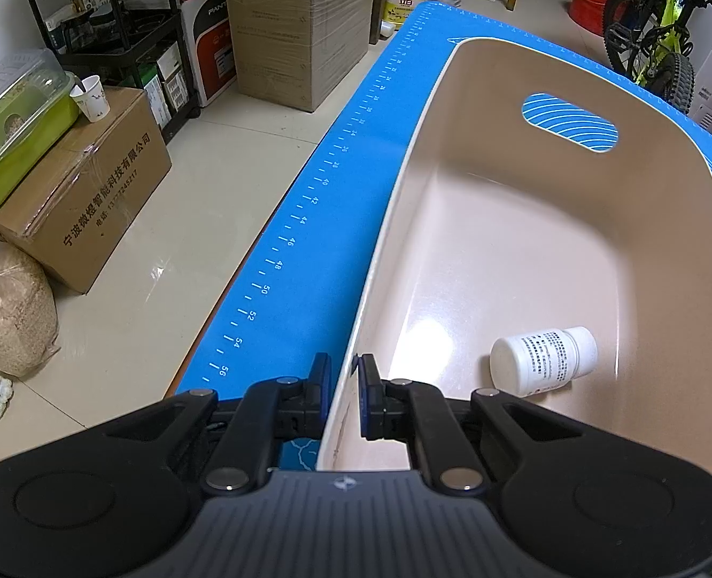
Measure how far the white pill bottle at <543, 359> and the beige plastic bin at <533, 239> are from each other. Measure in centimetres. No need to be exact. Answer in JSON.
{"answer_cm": 12}
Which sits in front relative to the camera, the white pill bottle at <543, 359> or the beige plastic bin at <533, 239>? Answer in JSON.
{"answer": "white pill bottle"}
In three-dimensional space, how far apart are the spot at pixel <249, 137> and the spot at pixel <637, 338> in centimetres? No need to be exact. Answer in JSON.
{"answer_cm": 94}
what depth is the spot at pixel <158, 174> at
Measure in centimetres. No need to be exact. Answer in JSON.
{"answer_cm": 82}
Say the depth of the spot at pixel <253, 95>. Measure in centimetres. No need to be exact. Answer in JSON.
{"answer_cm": 100}
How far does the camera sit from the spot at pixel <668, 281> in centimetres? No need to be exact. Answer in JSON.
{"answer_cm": 22}
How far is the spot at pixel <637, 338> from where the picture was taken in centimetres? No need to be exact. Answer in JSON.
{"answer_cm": 23}
